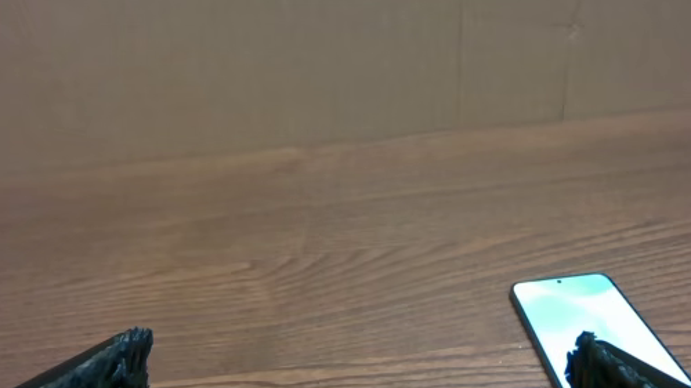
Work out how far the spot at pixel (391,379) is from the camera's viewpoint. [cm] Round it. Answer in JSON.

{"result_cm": 28}

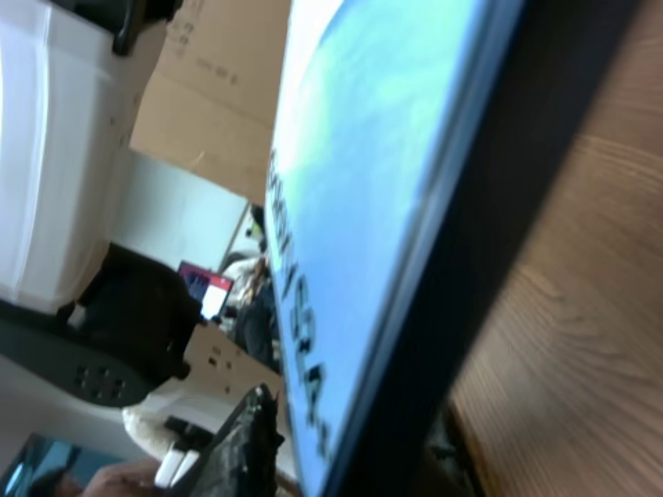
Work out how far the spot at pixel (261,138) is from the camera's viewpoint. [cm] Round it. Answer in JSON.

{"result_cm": 86}

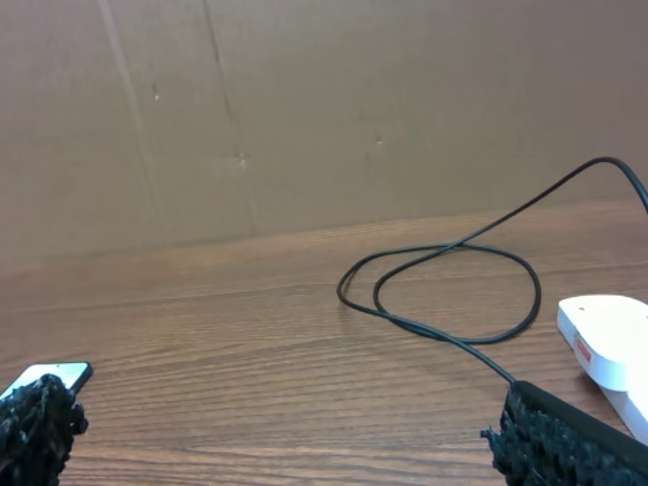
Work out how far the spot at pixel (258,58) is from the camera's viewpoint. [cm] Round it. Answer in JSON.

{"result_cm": 54}

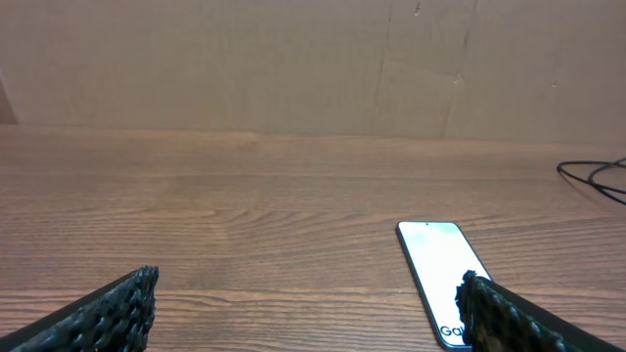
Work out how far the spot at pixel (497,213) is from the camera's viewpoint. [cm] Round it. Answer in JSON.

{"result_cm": 42}

